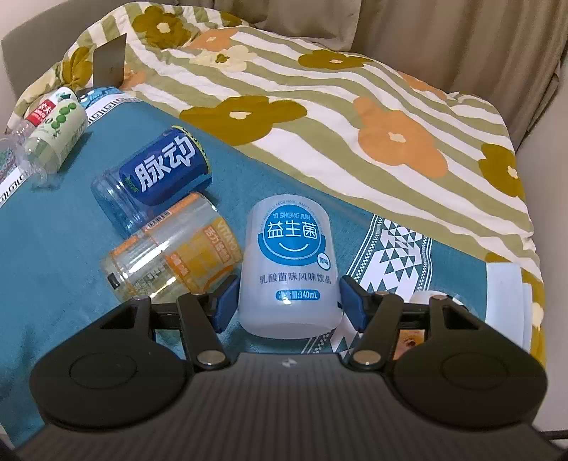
- distance from camera to the blue smiley label located at x=291, y=234: 5.7 in
- sensor-to-orange-yellow cup located at x=170, y=255 distance: 5.3 in
- nearer of the blue cup located at x=153, y=181 and the orange cup located at x=408, y=340: the orange cup
- the point at x=443, y=140 depth estimate: 25.2 in
- the point at x=358, y=250 depth (from camera): 8.3 in
- camera range to the point at x=311, y=24: 40.8 in
- the point at x=266, y=316 distance from viewpoint: 4.6 in
- nearer item, the point at x=366, y=80 vs the point at x=247, y=195: the point at x=247, y=195
